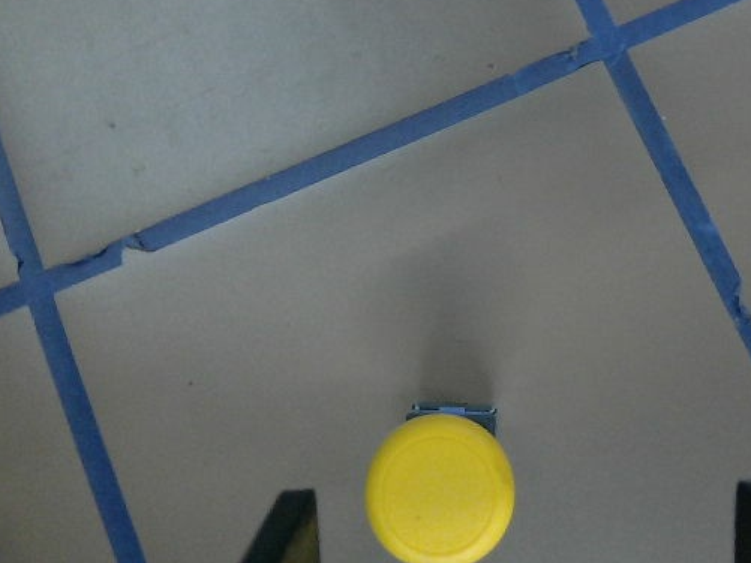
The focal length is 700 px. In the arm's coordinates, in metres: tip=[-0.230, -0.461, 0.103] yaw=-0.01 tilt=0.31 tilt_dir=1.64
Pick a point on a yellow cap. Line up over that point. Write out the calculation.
Yellow cap: pixel (439, 496)
Going straight down, the gripper lands at: (518, 489)
Gap right in the image ≈ -0.021 m
Gap up in the image ≈ 0.000 m
Image right, in the arm's axes = (cos(yaw), sin(yaw)) = (cos(-0.01), sin(-0.01)) = (1.000, -0.010)
Image up, in the arm's axes = (-sin(yaw), cos(yaw)) = (0.010, 1.000)
Move = gap right × image right + gap up × image up = -0.021 × (1.000, -0.010) + 0.000 × (0.010, 1.000) = (-0.021, 0.000) m
Goal = tip + move = (-0.230, -0.461) + (-0.021, 0.000) = (-0.251, -0.461) m
Length of the move = √((-0.021)² + 0.000²) = 0.021 m
Lined up to begin with (within 0.02 m)? 0.021 ≥ 0.02, so no
